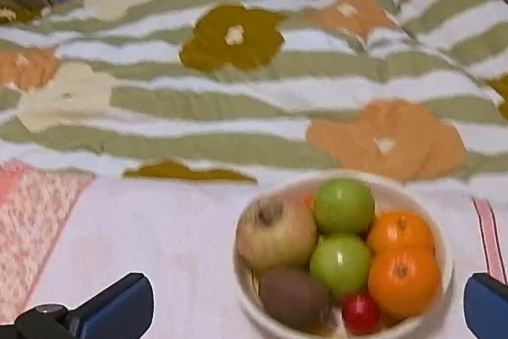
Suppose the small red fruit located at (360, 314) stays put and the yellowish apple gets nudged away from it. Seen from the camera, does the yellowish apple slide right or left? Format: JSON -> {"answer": "left"}
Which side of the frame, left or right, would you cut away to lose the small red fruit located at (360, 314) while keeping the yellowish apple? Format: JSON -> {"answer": "right"}
